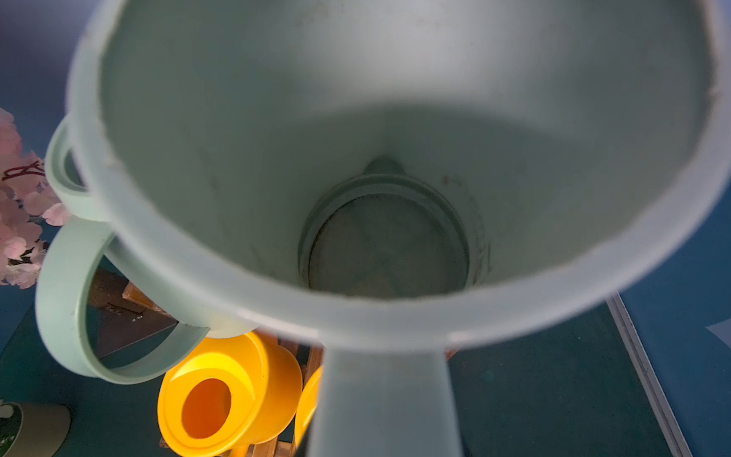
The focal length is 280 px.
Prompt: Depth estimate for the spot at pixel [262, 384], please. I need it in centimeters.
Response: 24.8 centimeters

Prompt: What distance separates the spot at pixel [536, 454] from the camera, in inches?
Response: 16.6 inches

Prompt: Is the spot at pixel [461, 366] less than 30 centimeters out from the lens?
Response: No

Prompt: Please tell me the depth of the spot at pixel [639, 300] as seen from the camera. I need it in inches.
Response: 20.6 inches

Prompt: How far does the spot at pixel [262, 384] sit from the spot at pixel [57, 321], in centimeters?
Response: 15.4 centimeters

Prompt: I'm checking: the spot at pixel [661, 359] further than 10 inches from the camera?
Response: Yes

